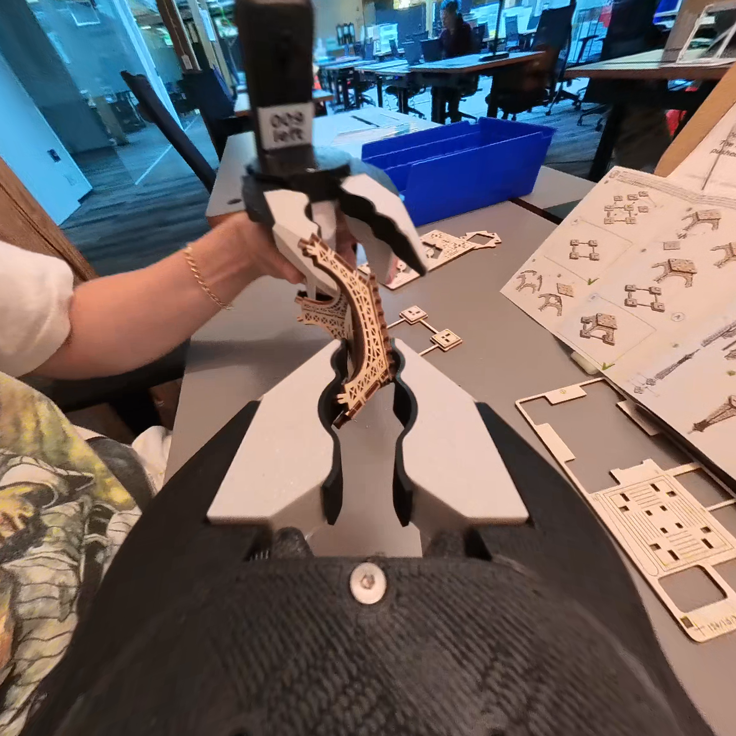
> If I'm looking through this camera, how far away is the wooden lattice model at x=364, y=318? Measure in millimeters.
121
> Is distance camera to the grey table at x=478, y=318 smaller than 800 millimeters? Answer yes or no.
yes
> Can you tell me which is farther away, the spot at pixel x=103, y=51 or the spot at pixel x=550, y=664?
spot at pixel x=103, y=51
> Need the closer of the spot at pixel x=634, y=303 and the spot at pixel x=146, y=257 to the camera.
spot at pixel x=634, y=303
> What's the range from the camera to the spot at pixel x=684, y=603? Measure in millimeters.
172
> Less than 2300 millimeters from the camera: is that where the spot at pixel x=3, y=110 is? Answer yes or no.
no
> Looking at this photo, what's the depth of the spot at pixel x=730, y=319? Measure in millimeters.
228
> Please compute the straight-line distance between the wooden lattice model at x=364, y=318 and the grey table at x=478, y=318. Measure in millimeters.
277
